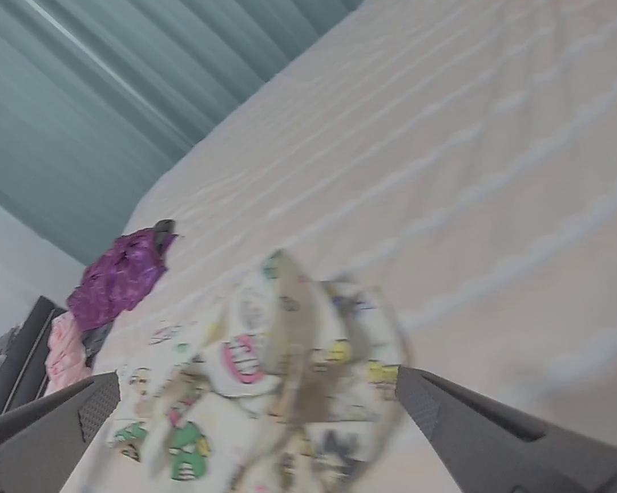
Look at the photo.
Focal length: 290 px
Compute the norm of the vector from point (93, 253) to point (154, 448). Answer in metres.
2.519 m
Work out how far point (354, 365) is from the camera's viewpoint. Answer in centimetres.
20.9 cm
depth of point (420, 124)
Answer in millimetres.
343 mm
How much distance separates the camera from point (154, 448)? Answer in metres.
0.195 m
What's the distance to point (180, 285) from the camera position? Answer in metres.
0.501 m
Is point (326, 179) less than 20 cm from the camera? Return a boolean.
False
